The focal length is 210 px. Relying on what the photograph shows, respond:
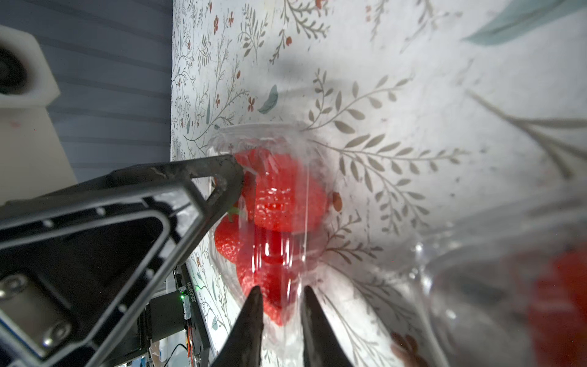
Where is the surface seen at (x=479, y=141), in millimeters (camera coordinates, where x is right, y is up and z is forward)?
(59, 11, 62)

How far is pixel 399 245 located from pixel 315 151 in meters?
0.06

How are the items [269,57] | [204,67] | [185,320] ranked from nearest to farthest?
[269,57]
[204,67]
[185,320]

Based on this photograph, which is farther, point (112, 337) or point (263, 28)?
point (263, 28)

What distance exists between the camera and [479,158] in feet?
0.20

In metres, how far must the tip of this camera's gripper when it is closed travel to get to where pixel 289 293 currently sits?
0.004

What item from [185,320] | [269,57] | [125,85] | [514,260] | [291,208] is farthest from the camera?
[125,85]

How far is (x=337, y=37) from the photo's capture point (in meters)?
0.10

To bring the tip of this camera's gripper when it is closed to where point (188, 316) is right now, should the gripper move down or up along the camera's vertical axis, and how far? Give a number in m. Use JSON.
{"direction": "down", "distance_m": 0.164}

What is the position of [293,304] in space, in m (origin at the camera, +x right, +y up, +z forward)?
(0.005, -0.056, 0.100)

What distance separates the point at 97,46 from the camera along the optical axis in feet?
1.31

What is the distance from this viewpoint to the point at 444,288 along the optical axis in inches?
2.76

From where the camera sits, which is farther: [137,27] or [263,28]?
[137,27]

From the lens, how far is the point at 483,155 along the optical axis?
61 mm

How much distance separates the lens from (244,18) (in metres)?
0.18

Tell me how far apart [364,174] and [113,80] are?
21.85 inches

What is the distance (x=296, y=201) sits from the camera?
3.72 inches

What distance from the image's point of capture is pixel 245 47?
179 mm

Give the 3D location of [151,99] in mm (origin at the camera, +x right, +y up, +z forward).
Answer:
(-310, 174, 480)

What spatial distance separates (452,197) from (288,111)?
0.318ft

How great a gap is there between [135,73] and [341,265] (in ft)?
1.82

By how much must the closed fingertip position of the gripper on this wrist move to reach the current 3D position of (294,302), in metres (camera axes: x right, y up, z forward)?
(0.004, -0.005, 0.005)

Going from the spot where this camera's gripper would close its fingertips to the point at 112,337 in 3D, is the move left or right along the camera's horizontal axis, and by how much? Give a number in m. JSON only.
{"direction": "left", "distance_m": 0.065}

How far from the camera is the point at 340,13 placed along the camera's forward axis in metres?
0.10

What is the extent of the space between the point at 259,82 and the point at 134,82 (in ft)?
1.45

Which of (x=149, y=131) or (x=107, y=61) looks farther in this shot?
(x=149, y=131)
